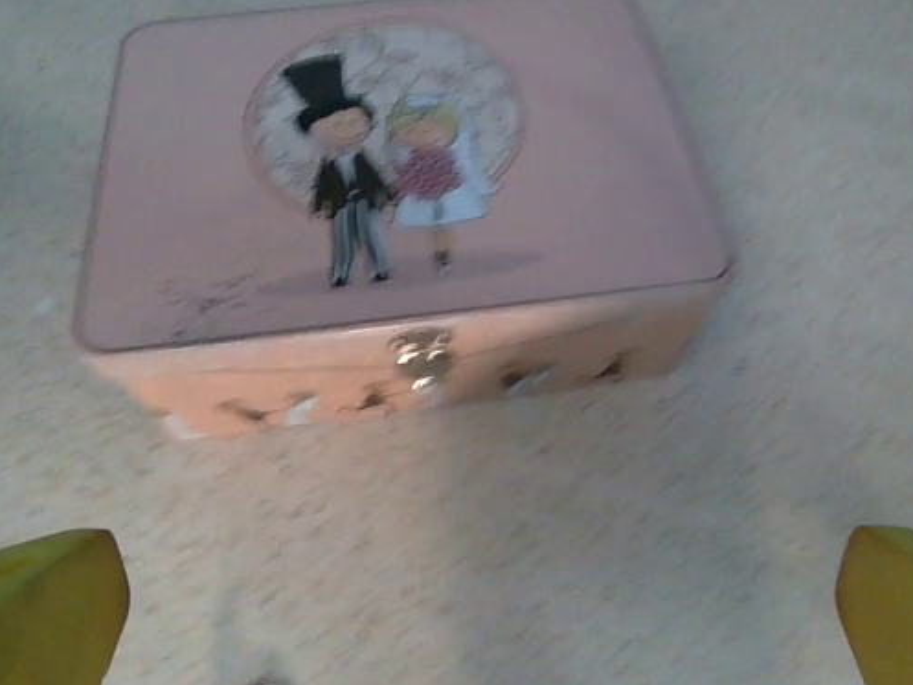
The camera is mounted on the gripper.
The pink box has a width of 239 mm.
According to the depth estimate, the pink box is 278 mm from the camera.
